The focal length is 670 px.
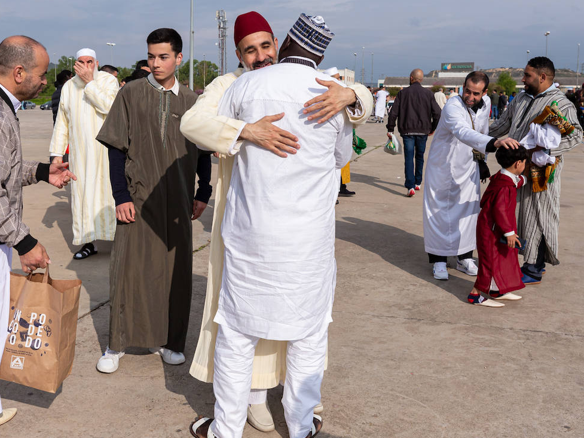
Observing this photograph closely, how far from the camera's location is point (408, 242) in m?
7.26

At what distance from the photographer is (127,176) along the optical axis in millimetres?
3802

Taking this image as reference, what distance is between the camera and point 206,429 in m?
3.05

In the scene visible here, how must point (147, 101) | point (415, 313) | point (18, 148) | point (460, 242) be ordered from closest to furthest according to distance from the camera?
point (18, 148)
point (147, 101)
point (415, 313)
point (460, 242)

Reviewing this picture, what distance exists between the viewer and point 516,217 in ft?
18.7

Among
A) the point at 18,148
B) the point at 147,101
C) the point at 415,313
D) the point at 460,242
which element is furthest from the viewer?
the point at 460,242

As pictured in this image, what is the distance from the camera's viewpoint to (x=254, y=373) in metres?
3.09

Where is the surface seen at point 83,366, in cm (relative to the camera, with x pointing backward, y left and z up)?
(-383, 120, -85)

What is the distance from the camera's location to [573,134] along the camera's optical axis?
546 centimetres

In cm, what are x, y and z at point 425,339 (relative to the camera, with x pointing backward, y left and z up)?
(-440, -88, -79)

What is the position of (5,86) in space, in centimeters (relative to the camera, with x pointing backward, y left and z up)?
(-265, 112, 52)

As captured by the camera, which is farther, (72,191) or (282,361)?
(72,191)

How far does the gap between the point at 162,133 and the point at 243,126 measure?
125 centimetres

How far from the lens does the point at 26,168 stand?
3.02 m

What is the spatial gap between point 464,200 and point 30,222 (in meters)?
4.84

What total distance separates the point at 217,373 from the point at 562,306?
324 centimetres

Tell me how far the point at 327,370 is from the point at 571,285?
109 inches

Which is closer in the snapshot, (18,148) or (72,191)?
(18,148)

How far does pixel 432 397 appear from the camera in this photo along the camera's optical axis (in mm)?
3545

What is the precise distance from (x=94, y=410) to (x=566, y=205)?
7896mm

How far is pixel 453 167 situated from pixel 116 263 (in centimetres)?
336

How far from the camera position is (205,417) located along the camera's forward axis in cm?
318

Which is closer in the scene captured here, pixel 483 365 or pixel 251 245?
pixel 251 245
